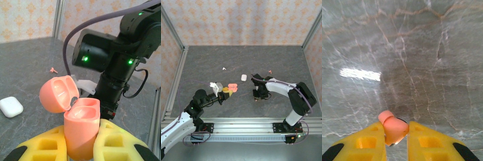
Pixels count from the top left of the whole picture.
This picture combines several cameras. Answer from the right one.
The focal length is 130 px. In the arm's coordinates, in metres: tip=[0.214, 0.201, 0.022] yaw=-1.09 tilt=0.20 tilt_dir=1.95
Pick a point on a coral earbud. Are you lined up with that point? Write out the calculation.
Coral earbud: at (391, 125)
Spot straight below the gripper: (398, 128)
Gap right in the picture ≈ -0.003 m
Gap up in the picture ≈ 0.007 m
Picture right, in the arm's axes = (cos(yaw), sin(yaw)) = (cos(-1.09), sin(-1.09)) = (0.462, -0.887)
Picture up, in the arm's axes = (-sin(yaw), cos(yaw)) = (0.887, 0.462)
Move = gap right * picture right + gap up * picture up = -0.003 * (0.462, -0.887) + 0.007 * (0.887, 0.462) = (0.005, 0.006) m
Target = tip + move = (0.214, 0.201) + (0.005, 0.006) = (0.219, 0.207) m
Distance to move = sqrt(0.005^2 + 0.006^2) = 0.008 m
Lined up (within 0.02 m)? 0.008 < 0.02, so yes
